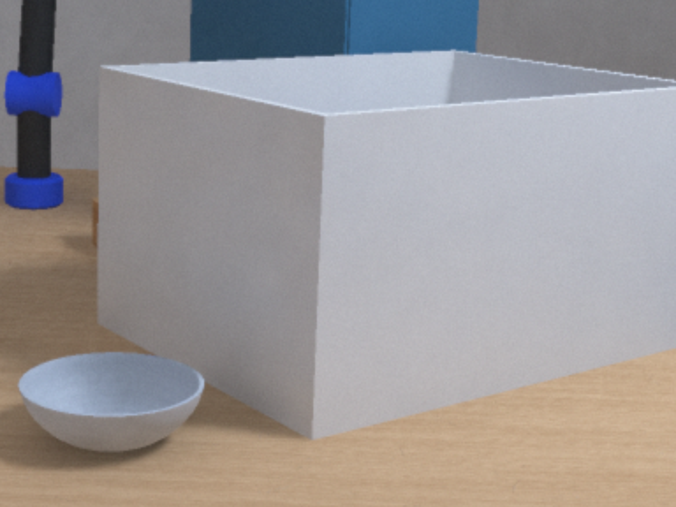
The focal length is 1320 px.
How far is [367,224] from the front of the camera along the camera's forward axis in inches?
34.84

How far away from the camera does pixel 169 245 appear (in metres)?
1.012

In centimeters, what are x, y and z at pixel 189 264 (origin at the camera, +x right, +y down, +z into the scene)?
(-11.2, 0.9, 99.3)

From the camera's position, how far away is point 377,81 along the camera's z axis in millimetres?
1249

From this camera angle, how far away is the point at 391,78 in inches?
49.58

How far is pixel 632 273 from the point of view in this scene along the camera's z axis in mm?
1075

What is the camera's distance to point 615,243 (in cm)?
105.3

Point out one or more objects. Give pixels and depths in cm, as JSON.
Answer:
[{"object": "bowl", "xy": [111, 395], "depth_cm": 92.3}]

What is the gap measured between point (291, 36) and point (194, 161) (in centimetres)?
35.2

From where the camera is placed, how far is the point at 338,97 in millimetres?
1224

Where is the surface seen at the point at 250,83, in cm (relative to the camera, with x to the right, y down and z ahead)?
(-7.7, -15.0, 115.7)

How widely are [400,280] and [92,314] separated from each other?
13.63 inches

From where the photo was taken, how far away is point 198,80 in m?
1.122

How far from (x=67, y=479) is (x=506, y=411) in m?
0.327

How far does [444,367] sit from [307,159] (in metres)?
0.199
